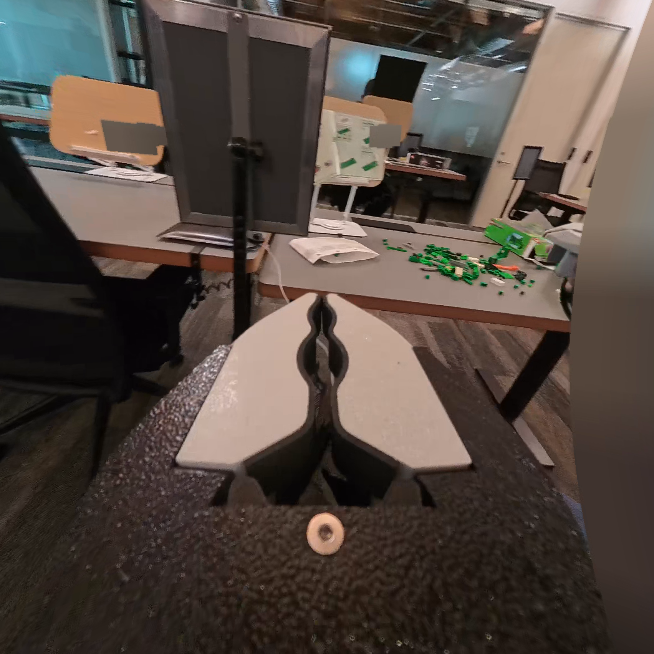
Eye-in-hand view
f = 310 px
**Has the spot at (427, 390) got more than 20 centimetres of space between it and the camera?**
no

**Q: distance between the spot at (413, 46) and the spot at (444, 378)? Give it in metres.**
The distance is about 4.900 metres.

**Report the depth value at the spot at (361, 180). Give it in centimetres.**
It's about 101.5 centimetres away.

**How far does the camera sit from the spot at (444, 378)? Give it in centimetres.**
Estimated at 8.6 centimetres.

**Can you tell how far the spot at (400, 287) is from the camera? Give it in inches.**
The camera is 29.5 inches from the spot at (400, 287).

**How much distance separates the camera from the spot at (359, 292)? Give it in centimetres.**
69.5 centimetres or so.

